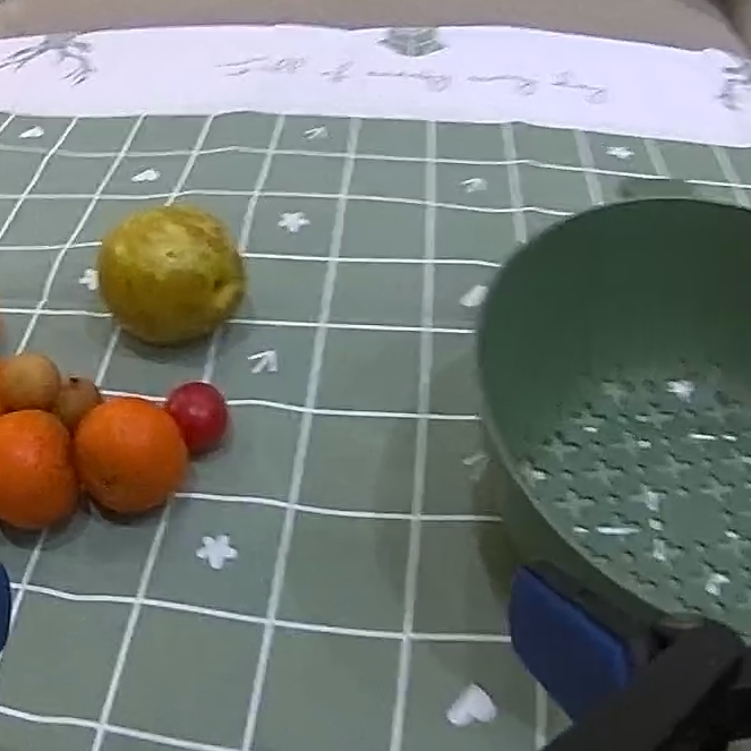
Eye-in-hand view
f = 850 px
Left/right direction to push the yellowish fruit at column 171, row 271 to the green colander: right.
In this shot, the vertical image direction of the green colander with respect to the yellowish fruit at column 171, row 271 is down.
